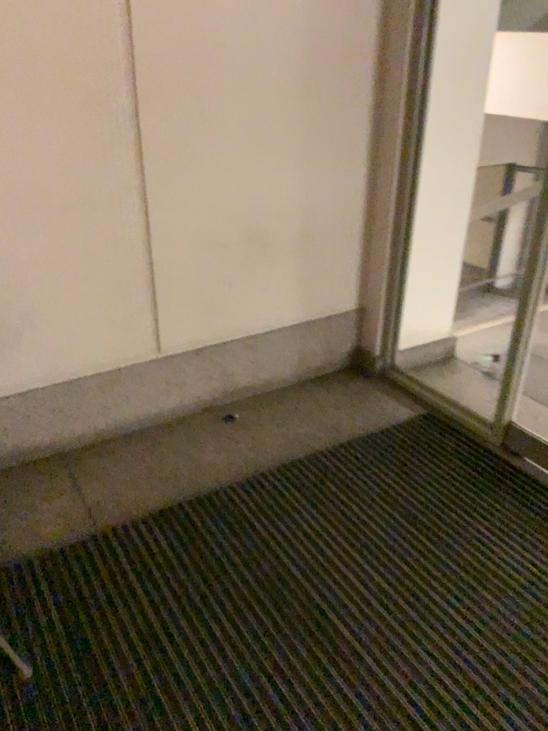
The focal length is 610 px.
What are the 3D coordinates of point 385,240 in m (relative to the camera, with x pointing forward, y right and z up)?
(2.60, 0.48, 0.50)

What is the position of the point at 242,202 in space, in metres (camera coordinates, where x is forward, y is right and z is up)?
(2.26, -0.11, 0.57)

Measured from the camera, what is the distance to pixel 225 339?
248cm

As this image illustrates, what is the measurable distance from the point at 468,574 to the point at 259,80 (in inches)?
67.8

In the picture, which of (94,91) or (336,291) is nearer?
(94,91)

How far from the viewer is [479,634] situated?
5.22ft

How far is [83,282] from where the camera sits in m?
2.06

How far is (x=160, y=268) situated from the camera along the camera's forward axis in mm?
2186

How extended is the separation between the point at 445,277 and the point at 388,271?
367 millimetres

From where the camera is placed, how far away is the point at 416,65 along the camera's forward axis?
7.39 feet

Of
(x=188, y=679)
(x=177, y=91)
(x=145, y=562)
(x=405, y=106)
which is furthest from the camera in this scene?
(x=405, y=106)

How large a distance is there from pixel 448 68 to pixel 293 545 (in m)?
1.86

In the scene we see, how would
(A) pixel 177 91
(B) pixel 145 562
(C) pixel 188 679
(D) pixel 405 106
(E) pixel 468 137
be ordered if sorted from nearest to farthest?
(C) pixel 188 679, (B) pixel 145 562, (A) pixel 177 91, (D) pixel 405 106, (E) pixel 468 137

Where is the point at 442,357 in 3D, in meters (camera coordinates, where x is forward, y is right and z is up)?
(3.00, 0.83, 0.00)

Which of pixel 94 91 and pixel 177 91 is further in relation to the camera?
pixel 177 91

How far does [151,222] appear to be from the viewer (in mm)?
2098

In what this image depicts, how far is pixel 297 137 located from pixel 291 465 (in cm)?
121

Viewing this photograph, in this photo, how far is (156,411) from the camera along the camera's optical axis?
7.96 ft

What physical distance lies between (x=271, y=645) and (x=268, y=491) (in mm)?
602

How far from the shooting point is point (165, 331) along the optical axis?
91.0 inches

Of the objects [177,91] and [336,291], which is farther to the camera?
[336,291]

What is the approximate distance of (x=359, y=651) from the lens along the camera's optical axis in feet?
5.07

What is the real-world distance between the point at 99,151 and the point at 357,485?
139 centimetres
